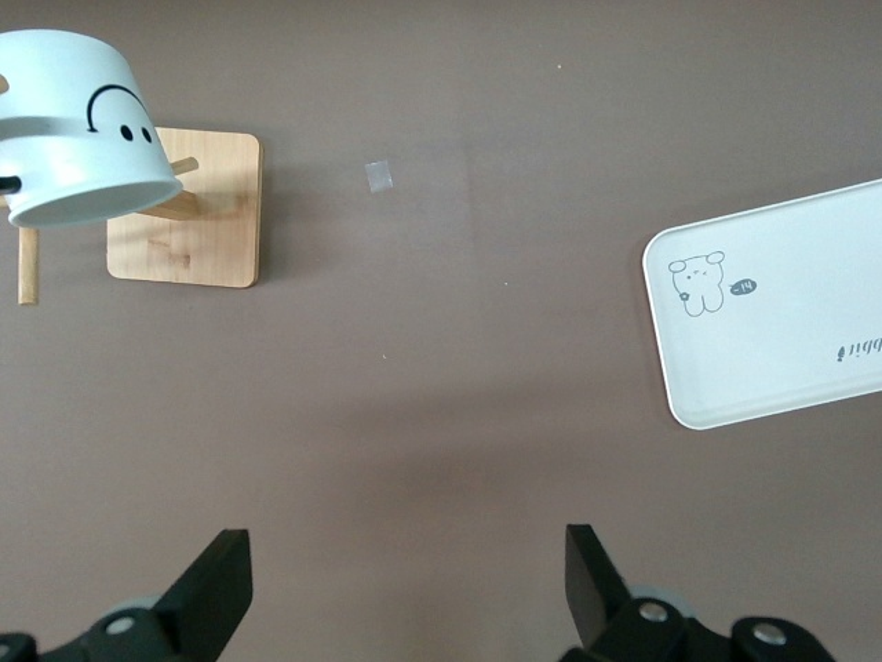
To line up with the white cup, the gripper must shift left.
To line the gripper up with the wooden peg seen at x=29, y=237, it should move 26.2 cm left and 11.1 cm up.
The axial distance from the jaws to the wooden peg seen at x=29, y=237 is 19.2 cm.
